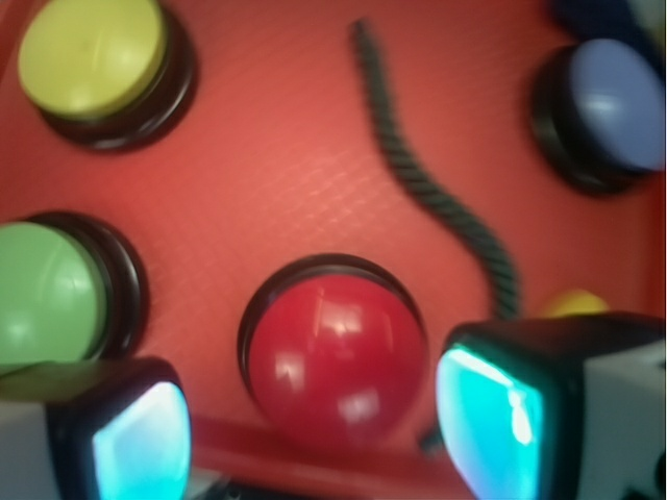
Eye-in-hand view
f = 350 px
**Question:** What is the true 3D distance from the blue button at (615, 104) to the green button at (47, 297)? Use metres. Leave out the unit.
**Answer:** 0.272

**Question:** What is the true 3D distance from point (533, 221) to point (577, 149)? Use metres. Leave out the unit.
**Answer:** 0.041

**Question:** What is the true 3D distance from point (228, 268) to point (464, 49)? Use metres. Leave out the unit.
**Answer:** 0.172

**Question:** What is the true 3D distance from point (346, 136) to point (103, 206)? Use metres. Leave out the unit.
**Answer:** 0.127

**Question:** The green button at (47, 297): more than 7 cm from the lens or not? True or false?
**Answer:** True.

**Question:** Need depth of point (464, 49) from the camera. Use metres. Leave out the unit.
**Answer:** 0.181

